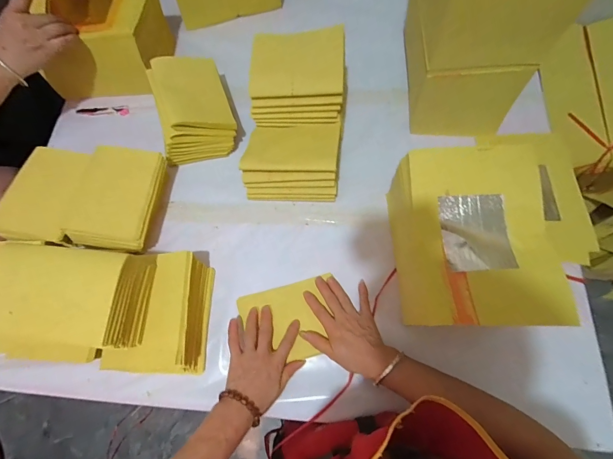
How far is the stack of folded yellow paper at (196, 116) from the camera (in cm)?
58.1
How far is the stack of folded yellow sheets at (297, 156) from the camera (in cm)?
53.9
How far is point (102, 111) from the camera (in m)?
0.672
